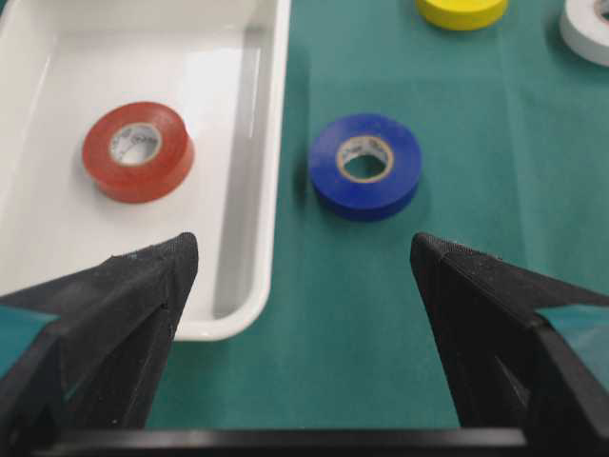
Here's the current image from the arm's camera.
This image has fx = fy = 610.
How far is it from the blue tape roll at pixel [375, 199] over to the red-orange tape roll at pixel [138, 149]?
17.6 cm.
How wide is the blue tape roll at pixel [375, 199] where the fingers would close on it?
7.3 cm.
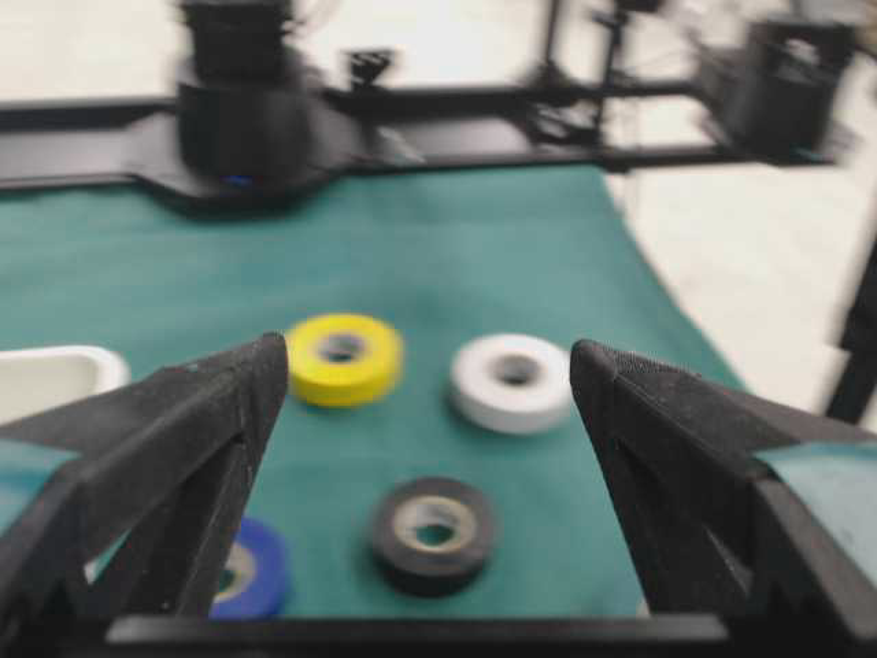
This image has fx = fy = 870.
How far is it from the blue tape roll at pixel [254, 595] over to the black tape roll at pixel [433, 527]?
10.6 cm.
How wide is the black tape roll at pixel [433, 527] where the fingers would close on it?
6.5 cm.
